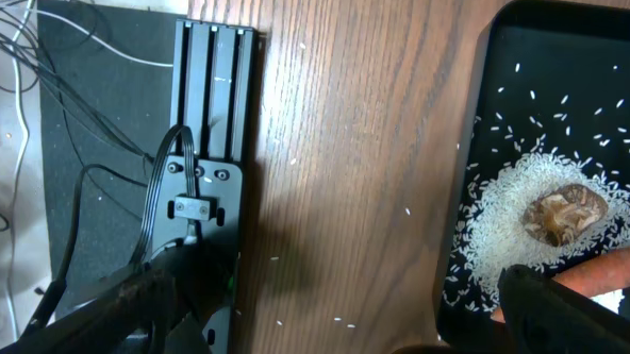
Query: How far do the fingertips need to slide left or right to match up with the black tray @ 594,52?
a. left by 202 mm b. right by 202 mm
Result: b
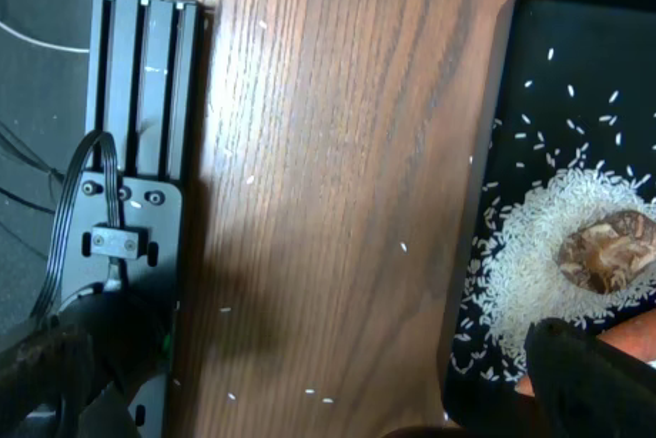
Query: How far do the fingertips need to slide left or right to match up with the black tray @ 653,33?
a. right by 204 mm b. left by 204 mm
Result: a
